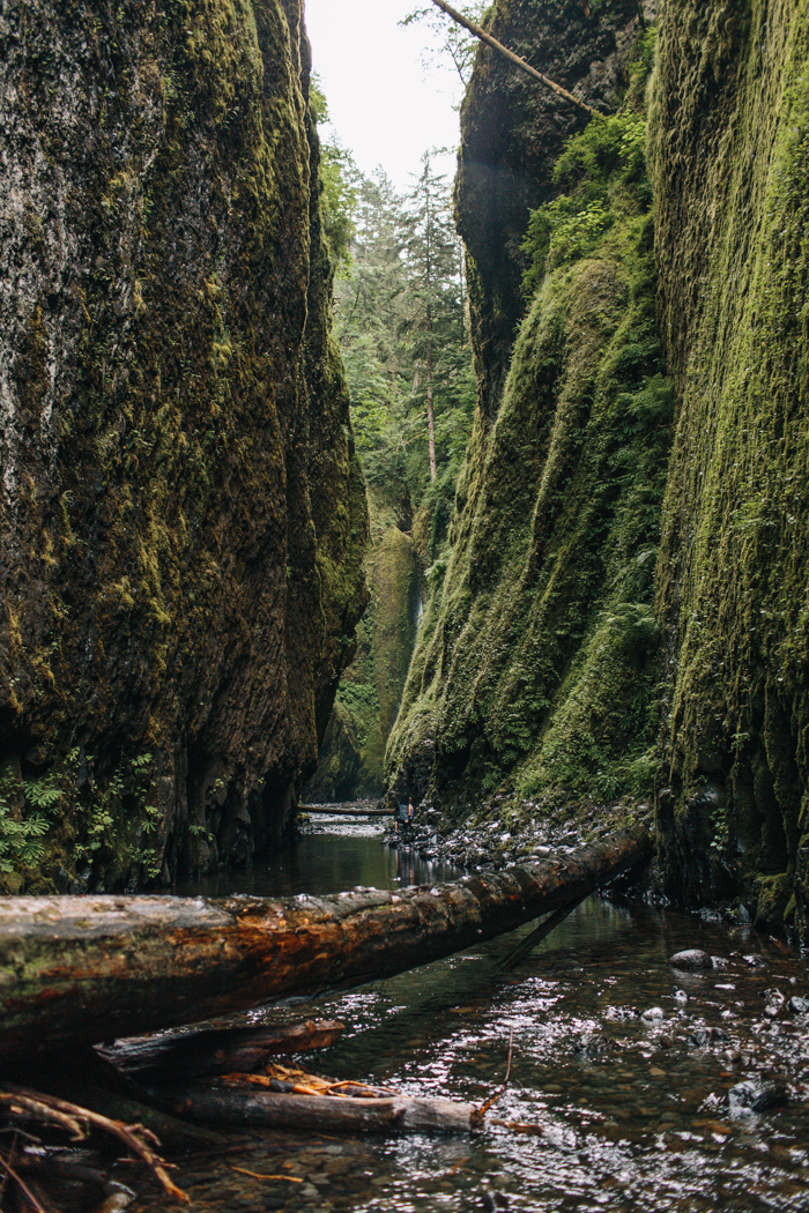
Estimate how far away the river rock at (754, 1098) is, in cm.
346.9
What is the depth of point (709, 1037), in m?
4.37
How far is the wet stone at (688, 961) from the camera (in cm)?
589.1
